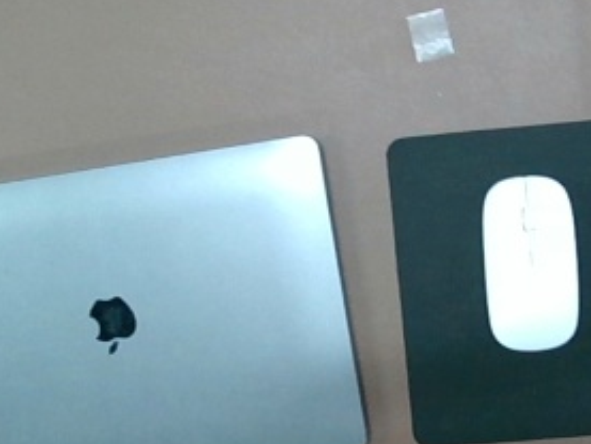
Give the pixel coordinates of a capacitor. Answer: no capacitor in this image
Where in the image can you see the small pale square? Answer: (432,35)
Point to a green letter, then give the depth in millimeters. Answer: not in the image
